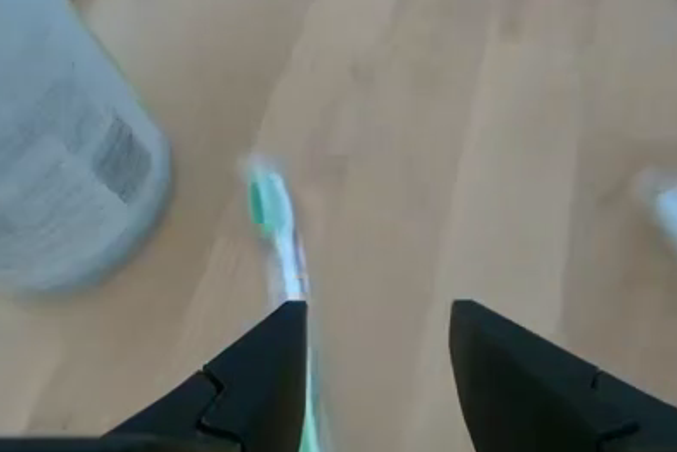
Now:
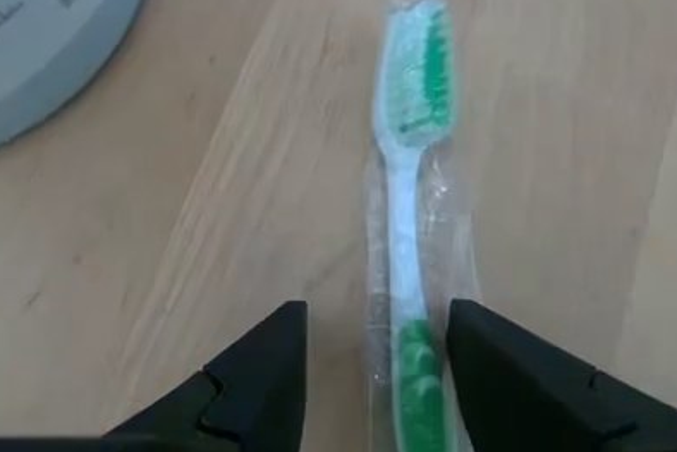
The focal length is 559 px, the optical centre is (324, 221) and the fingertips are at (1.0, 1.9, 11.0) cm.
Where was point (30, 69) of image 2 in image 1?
[107, 242]
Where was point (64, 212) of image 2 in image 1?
[122, 322]
